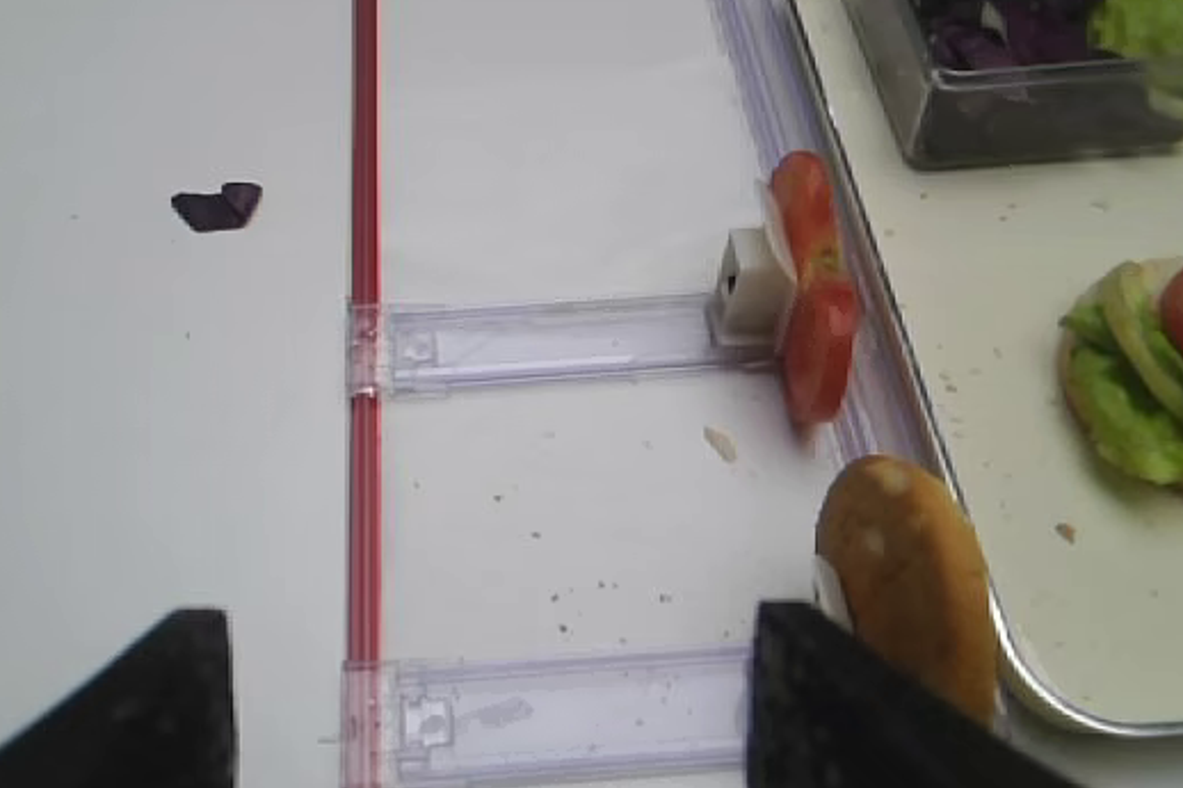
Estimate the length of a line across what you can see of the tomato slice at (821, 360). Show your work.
Real span ≈ 4.4 cm
Opposite edges: (821, 282), (821, 421)
Span in pixels = 421 - 282 = 139 px
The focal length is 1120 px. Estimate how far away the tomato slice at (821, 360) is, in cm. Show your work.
Depth = focal length · real span / span in pixels = 1120 · 4.4 / 139 = 35.5 cm
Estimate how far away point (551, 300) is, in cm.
42.0
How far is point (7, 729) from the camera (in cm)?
33.6
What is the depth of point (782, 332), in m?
0.379
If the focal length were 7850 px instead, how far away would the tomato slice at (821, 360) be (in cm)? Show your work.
Depth = focal length · real span / span in pixels = 7850 · 4.4 / 139 = 248.5 cm
